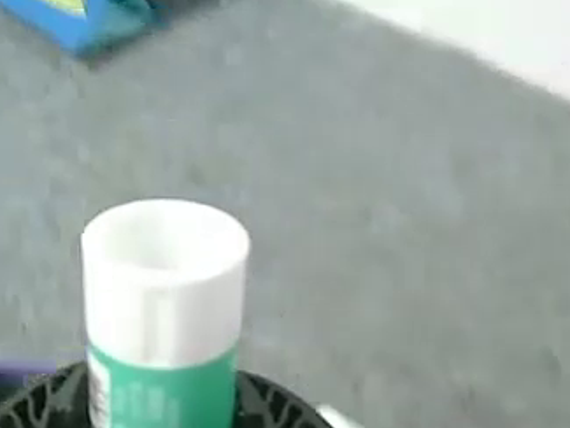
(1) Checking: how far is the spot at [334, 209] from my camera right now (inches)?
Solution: 18.8 inches.
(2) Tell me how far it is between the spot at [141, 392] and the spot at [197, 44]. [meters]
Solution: 0.522 meters.
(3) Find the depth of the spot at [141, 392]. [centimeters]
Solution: 10.7 centimeters.
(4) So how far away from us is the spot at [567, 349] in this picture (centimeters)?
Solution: 40.5 centimeters.
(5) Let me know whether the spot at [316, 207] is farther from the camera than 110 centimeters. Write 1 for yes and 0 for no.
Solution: 0
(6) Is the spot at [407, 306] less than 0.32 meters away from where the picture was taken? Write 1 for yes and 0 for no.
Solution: 0
